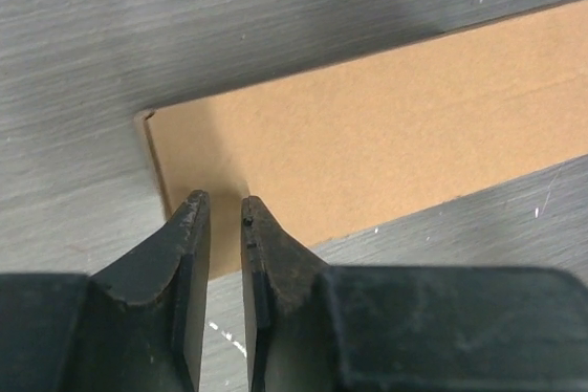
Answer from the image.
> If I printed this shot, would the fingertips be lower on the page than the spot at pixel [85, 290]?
no
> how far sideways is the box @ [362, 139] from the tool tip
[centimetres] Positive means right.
5.0
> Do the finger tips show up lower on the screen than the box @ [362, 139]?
yes
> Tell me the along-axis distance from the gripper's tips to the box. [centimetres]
2.4
